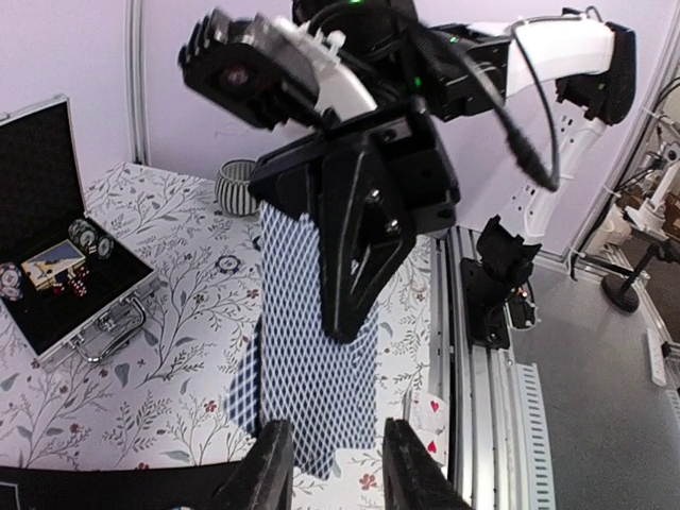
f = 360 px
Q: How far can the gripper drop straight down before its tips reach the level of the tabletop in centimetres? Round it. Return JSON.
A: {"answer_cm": 27}
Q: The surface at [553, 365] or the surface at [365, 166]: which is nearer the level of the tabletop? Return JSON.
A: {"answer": "surface at [553, 365]"}
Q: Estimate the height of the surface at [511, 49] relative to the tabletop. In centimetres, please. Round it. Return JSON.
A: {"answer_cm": 37}
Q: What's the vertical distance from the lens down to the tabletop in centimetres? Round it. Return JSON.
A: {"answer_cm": 37}
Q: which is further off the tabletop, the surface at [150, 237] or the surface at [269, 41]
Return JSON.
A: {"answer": "surface at [269, 41]"}
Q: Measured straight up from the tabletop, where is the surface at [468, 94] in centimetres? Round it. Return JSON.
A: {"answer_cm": 33}
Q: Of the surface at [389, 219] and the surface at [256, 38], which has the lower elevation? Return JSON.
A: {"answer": "surface at [389, 219]"}
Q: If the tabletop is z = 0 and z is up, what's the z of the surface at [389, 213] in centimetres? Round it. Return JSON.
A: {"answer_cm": 29}
